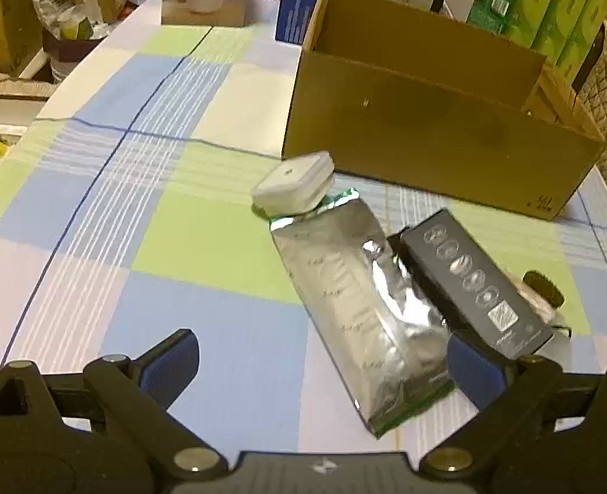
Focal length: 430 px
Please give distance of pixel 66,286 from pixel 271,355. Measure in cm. 17.1 centimeters
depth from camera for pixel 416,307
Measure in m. 0.291 meters
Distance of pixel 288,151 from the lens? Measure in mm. 431 millimeters
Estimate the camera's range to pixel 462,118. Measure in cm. 37.2 centimeters
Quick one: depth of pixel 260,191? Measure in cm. 37.4 centimeters
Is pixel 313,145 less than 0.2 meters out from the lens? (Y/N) N
